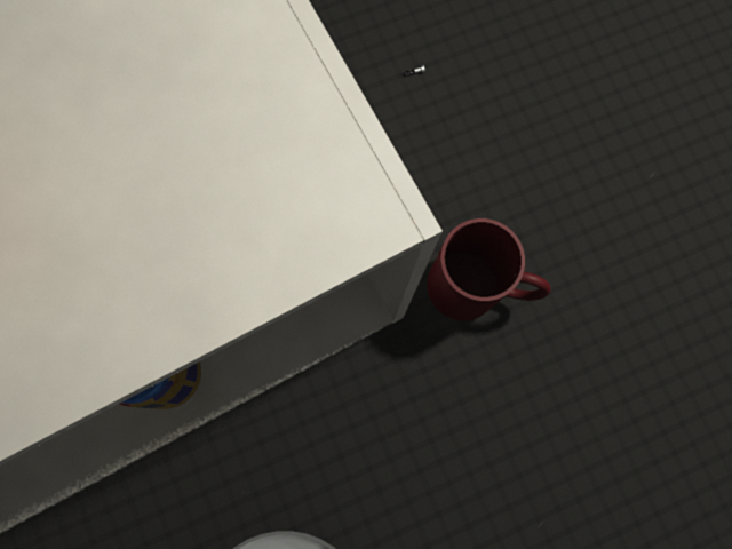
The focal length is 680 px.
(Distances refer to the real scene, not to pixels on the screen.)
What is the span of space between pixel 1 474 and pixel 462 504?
0.429m

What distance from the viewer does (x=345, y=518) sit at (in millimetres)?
645

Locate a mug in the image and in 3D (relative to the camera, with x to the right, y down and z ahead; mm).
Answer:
(480, 270), at (118, -4, 695)

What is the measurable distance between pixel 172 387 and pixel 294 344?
0.136m

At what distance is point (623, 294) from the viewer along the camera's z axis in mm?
696

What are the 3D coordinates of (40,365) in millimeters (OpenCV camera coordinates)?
(-168, 47, 360)

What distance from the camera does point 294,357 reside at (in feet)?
2.185

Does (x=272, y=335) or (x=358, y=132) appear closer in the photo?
(x=358, y=132)

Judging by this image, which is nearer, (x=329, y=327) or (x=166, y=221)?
(x=166, y=221)

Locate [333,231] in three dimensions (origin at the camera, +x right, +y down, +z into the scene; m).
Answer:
(-0.018, -0.024, 0.378)

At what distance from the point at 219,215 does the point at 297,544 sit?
1.210 feet

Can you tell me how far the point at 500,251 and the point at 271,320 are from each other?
1.064ft

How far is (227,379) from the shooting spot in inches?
26.01

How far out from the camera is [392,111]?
2.413 feet

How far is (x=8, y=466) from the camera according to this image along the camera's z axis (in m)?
0.641

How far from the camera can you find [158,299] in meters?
0.368

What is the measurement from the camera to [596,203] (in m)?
0.717
